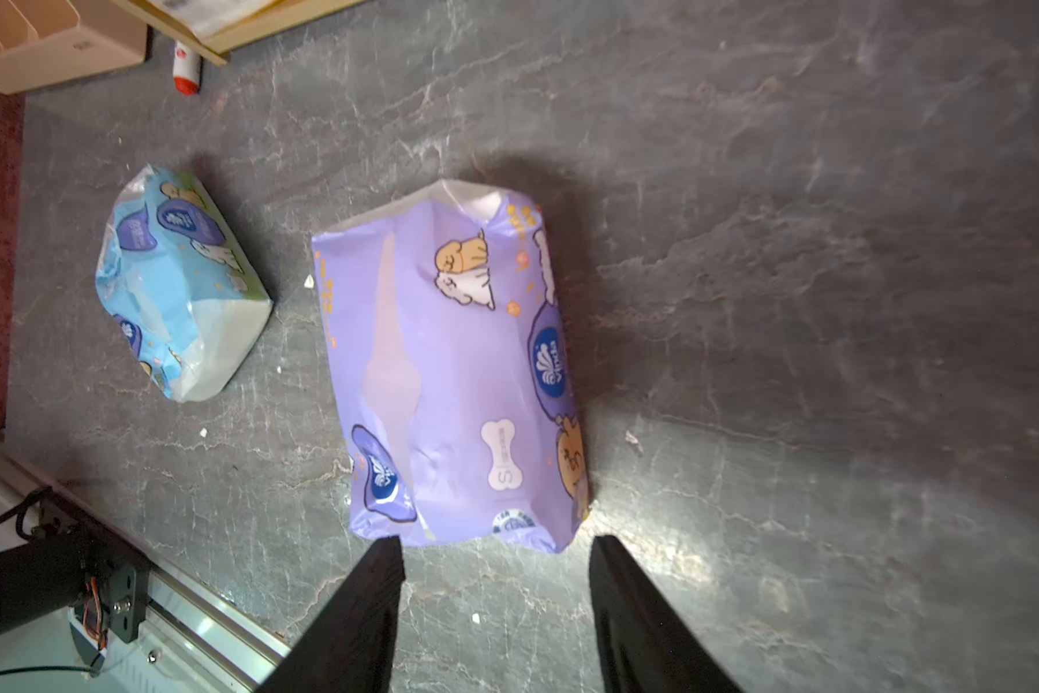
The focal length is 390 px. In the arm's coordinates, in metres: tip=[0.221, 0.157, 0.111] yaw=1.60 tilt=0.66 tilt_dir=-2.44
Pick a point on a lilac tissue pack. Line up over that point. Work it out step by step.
Lilac tissue pack: pixel (433, 270)
Going straight down, the gripper lands at: (546, 502)
Offset right in the picture ≈ -0.042 m
Offset up in the picture ≈ 0.077 m
Picture right, in the arm's axes = (cos(yaw), sin(yaw)) = (cos(1.60), sin(1.60)) = (-0.029, 1.000)
Picture up, in the arm's axes = (-sin(yaw), cos(yaw)) = (-1.000, -0.029)
Move = offset right × picture right + offset up × picture up = -0.042 × (-0.029, 1.000) + 0.077 × (-1.000, -0.029) = (-0.076, -0.044) m
Goal = tip + move = (0.221, 0.157) + (-0.076, -0.044) = (0.145, 0.113) m
Distance to move = √((-0.076)² + (-0.044)²) = 0.088 m
Lined up before moving (within 0.02 m)? 0.088 ≥ 0.02, so no
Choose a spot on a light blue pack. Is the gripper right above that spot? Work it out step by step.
Light blue pack: pixel (182, 294)
Going straight down, the gripper lands at: (546, 502)
Offset right in the picture ≈ -0.238 m
Offset up in the picture ≈ 0.082 m
Picture right, in the arm's axes = (cos(yaw), sin(yaw)) = (cos(1.60), sin(1.60)) = (-0.029, 1.000)
Picture up, in the arm's axes = (-sin(yaw), cos(yaw)) = (-1.000, -0.029)
Move = offset right × picture right + offset up × picture up = -0.238 × (-0.029, 1.000) + 0.082 × (-1.000, -0.029) = (-0.075, -0.240) m
Goal = tip + move = (0.221, 0.157) + (-0.075, -0.240) = (0.146, -0.083) m
Distance to move = √((-0.075)² + (-0.240)²) = 0.251 m
Lined up (within 0.02 m)? 0.251 ≥ 0.02, so no
